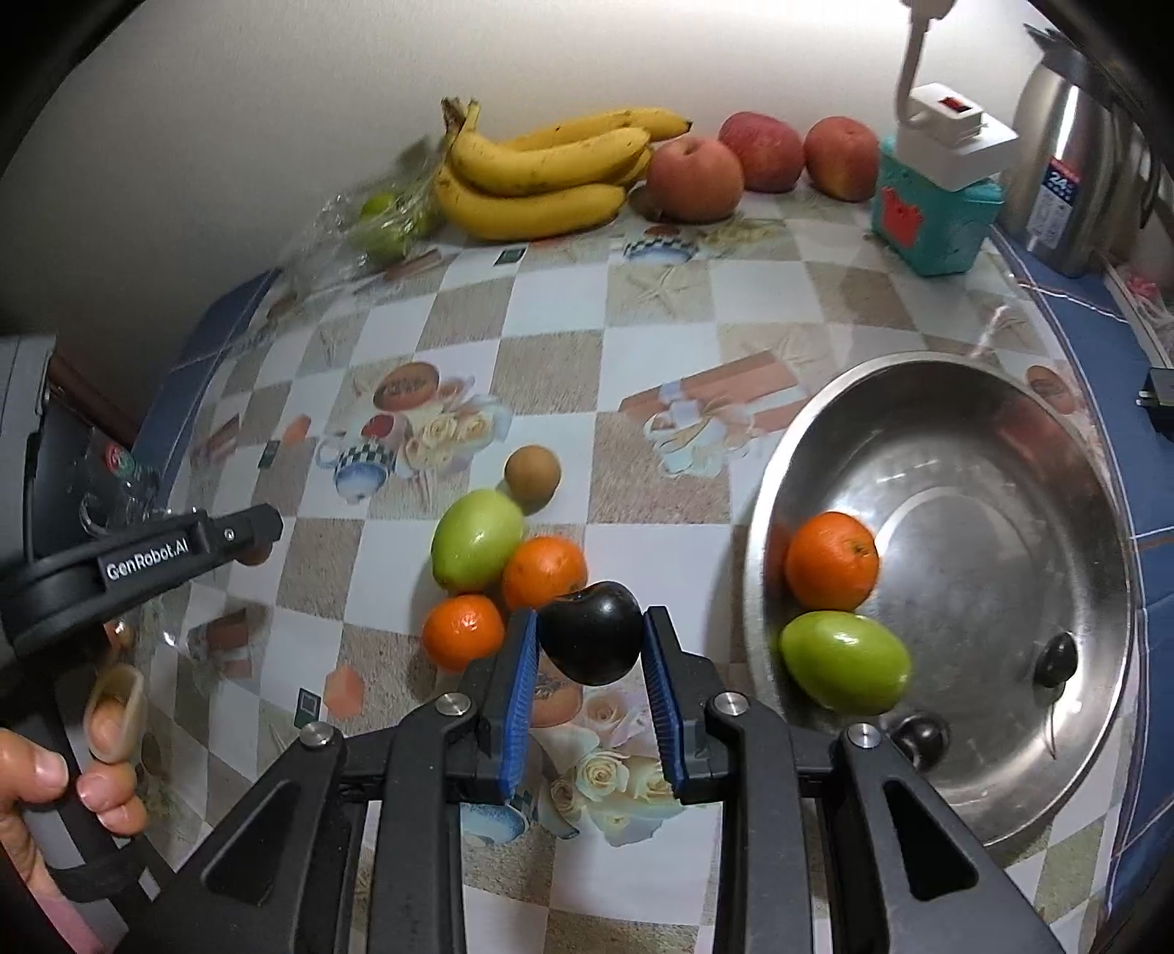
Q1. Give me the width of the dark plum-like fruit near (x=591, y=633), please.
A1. 2.8cm

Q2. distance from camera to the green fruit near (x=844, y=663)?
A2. 13.3cm

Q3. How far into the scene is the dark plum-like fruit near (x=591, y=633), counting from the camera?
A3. 11.3cm

